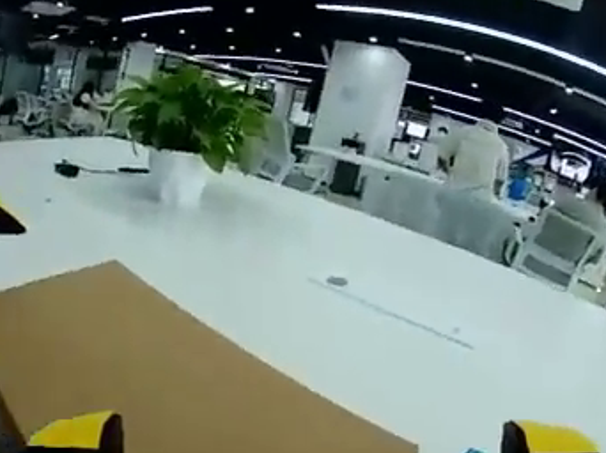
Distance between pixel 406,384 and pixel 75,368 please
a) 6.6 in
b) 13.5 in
b
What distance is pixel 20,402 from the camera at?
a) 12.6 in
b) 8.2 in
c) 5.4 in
c
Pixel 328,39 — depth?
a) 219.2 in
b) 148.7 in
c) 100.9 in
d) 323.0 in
a
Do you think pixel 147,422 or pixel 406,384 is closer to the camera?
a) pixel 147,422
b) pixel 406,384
a
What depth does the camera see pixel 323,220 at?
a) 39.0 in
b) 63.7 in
a
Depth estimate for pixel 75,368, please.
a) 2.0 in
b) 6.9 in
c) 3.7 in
b
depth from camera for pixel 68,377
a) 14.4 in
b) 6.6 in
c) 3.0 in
b
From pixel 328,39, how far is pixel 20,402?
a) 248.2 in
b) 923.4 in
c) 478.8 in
a
